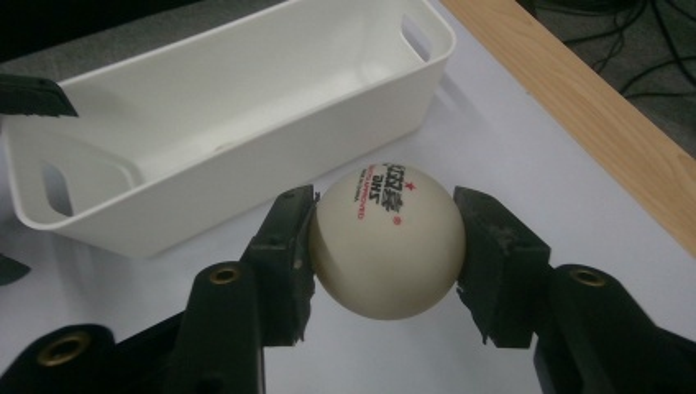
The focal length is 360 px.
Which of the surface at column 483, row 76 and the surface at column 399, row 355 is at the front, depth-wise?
It's the surface at column 399, row 355.
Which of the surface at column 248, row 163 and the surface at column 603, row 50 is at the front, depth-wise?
It's the surface at column 248, row 163.
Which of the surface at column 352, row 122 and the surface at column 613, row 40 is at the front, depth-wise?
It's the surface at column 352, row 122.
